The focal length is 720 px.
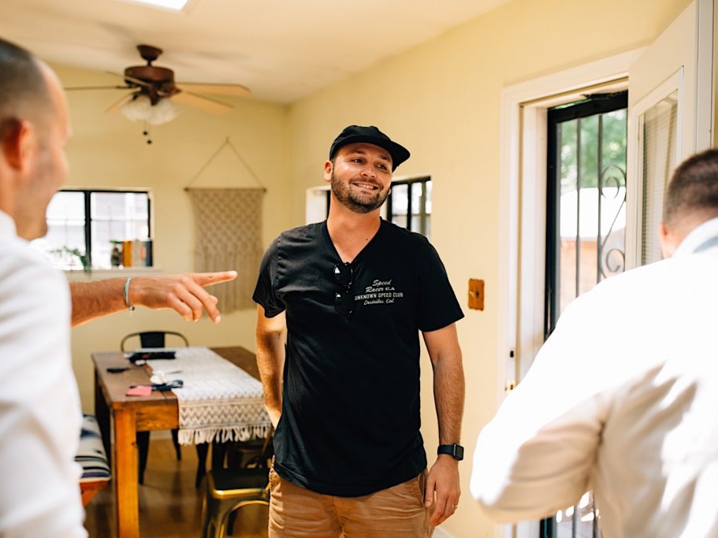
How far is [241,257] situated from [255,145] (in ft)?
3.34

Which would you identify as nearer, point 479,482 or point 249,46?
point 479,482

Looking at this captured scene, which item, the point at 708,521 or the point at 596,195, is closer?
the point at 708,521

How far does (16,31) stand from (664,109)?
4282mm

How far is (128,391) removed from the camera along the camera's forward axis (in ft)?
11.8

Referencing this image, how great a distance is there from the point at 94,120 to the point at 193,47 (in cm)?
160

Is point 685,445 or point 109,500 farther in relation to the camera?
point 109,500

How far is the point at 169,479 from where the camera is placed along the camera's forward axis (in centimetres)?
501

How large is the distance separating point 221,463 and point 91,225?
112 inches

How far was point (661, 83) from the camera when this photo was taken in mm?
2096

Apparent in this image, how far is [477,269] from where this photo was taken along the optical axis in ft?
11.6

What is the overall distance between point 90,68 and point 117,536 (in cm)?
388

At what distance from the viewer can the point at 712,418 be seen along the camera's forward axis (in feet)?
3.35

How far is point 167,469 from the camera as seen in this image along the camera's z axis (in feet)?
17.2

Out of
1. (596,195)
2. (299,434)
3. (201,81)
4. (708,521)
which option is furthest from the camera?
(201,81)

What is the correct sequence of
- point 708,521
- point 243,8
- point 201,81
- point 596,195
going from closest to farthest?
point 708,521, point 596,195, point 243,8, point 201,81

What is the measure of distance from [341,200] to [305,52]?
2.67 meters

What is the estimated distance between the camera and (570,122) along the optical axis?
10.5 feet

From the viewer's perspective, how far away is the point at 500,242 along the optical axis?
331cm

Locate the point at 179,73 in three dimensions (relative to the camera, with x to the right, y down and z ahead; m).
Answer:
(-1.37, -1.49, 5.52)

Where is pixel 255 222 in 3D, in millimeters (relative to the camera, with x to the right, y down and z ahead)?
(-921, -415, 6451)

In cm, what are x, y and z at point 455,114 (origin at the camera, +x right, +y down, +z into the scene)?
(49, -79, 370)

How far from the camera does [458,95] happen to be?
368 cm
